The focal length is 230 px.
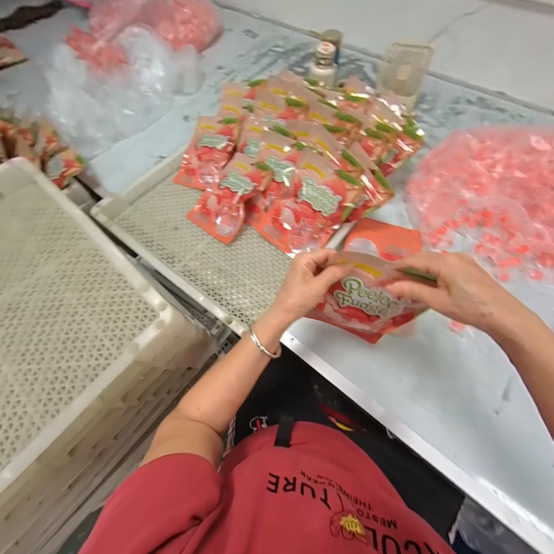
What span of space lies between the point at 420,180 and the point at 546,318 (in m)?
0.409

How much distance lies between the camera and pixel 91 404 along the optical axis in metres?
0.298

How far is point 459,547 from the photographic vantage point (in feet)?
2.138

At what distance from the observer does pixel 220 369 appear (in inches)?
12.63

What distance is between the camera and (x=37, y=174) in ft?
1.552

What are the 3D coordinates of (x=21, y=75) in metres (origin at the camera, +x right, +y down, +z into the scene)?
(-1.115, -0.881, 1.020)

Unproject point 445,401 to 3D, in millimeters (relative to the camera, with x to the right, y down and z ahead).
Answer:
(312, 232, 434)

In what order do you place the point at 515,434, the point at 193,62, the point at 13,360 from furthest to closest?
the point at 193,62 > the point at 515,434 > the point at 13,360

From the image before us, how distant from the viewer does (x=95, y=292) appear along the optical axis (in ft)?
1.259

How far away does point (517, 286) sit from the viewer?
513 millimetres

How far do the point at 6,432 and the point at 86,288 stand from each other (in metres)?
0.202

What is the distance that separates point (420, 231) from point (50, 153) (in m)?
1.016

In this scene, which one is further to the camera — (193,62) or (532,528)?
(193,62)

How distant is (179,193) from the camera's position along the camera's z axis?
2.112ft

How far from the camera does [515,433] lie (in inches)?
15.85

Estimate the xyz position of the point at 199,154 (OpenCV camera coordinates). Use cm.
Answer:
(-21.2, -33.6, 64.0)

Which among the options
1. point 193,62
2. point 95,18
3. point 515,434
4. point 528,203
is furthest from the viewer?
point 95,18

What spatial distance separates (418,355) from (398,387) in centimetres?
7.6

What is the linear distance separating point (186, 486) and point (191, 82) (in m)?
1.156

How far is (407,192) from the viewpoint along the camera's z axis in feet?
1.990

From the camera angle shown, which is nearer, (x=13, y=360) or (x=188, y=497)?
(x=188, y=497)

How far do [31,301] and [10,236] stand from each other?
0.577 ft

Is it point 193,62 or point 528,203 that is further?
point 193,62
